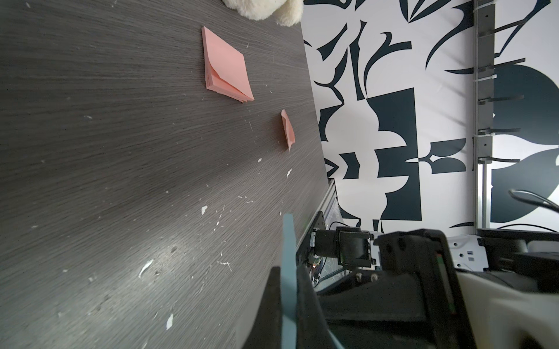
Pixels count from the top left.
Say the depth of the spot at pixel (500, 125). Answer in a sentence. From the lens, the spot at pixel (500, 125) is about 0.493 m away.
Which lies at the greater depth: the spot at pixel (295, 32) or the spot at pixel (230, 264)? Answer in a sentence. Of the spot at pixel (295, 32) and the spot at pixel (230, 264), the more distant from the viewpoint is the spot at pixel (295, 32).
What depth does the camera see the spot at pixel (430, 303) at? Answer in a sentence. The depth of the spot at pixel (430, 303) is 0.107 m.
